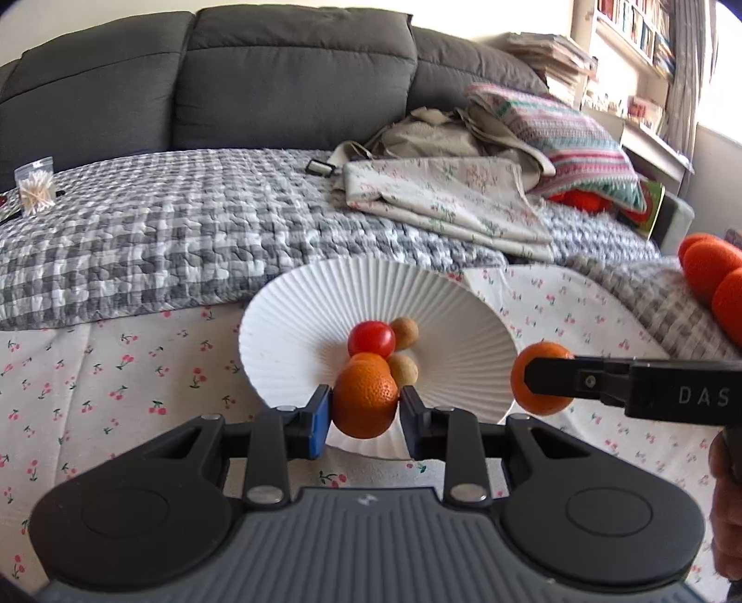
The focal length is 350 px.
- What's the depth to the red tomato, in metres? Leave out the unit.
= 0.266
- Determine the physical width of the small orange seen at <364, 394>. I need it in metres. Leave out the unit.
= 0.027
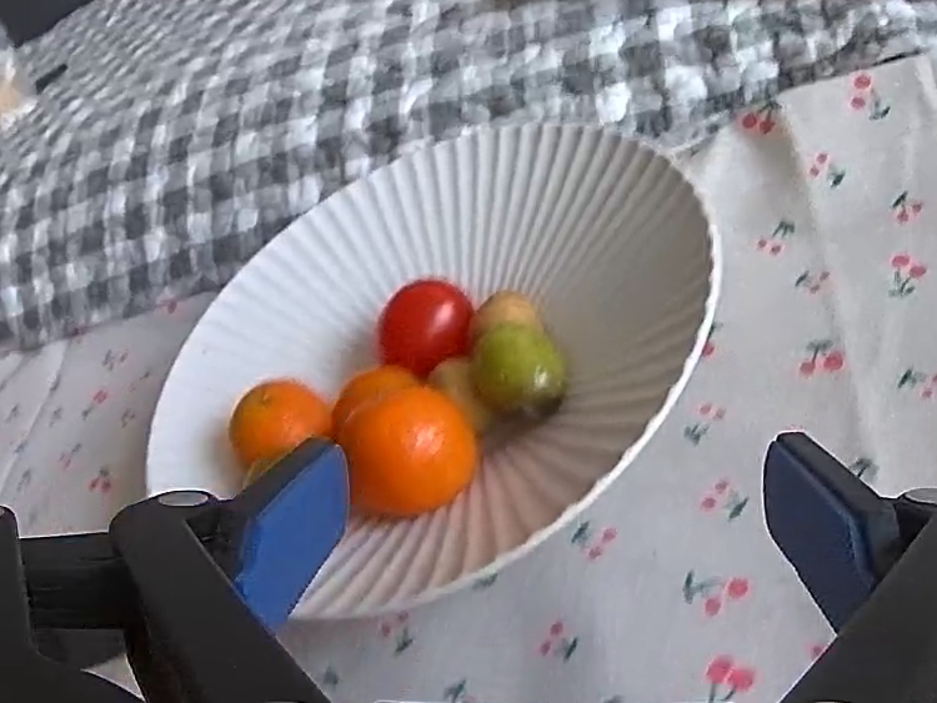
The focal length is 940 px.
- What's the depth to the green fruit seen at <517, 366>, in metres? Leave out the unit.
= 0.284
- Determine the physical width of the green fruit seen at <517, 366>. I need it in metres. Leave out the unit.
= 0.029
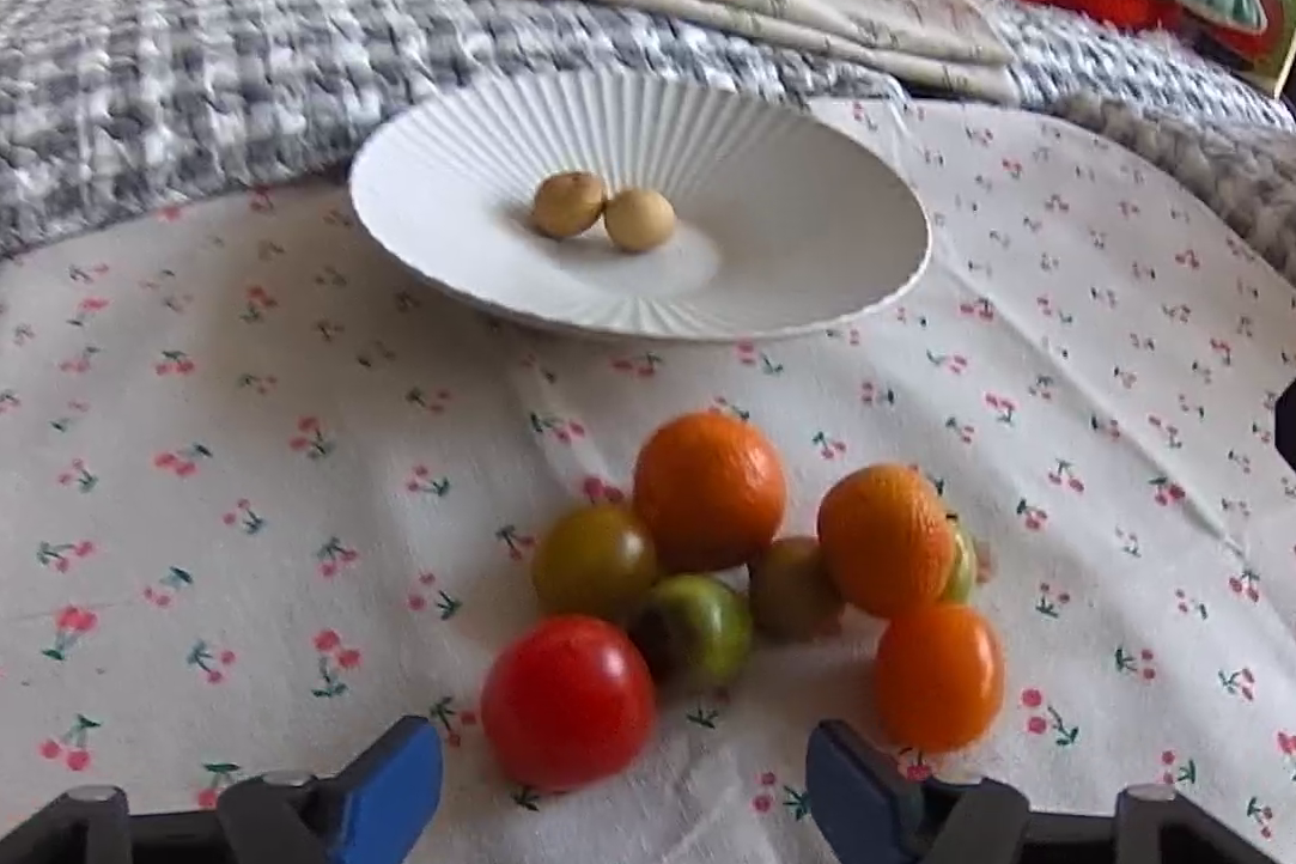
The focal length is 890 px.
- What's the depth to the white ribbed plate, in metres? Leave out the unit.
= 0.340
- Determine the physical width of the red tomato. I need it in metres. Leave out the unit.
= 0.036
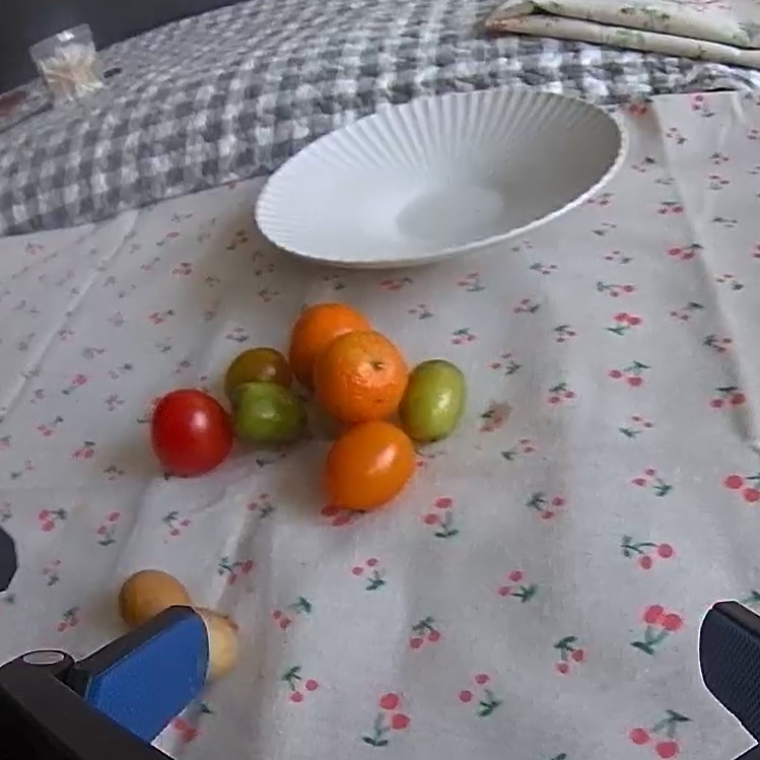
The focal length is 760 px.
- What's the depth to the grey checked blanket seen at <214, 95>, in metres? Leave out the unit.
= 0.562
